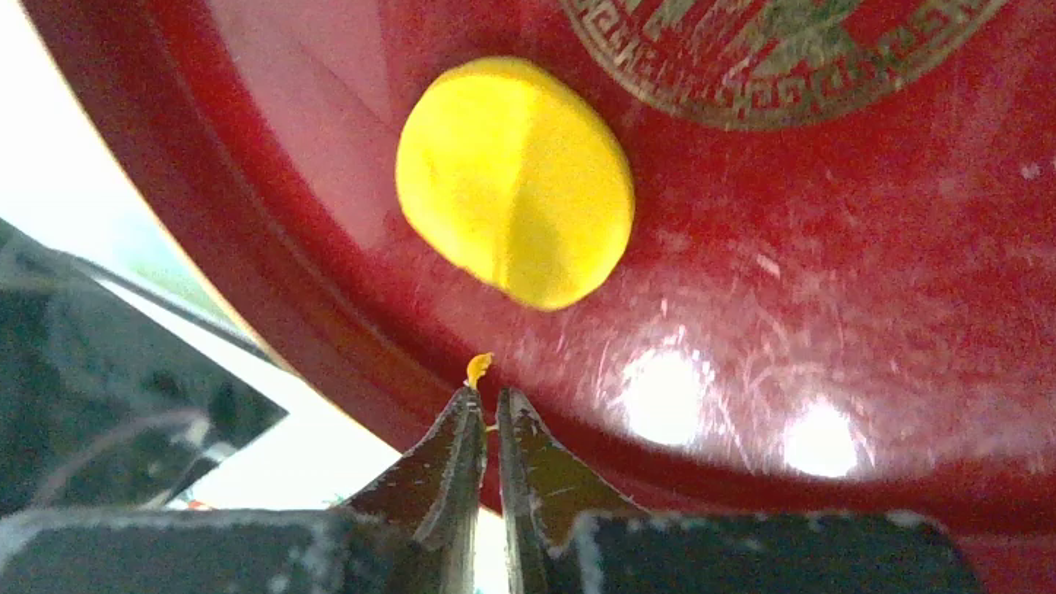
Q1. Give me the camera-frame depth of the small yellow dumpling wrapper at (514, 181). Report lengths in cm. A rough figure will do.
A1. ~13 cm.

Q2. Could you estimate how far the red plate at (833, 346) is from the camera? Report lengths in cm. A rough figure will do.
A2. ~13 cm.

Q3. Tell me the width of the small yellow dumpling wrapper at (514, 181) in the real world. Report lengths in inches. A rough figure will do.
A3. ~2 in.

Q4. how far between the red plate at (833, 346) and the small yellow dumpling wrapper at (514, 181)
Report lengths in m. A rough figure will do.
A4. ~0.07 m.

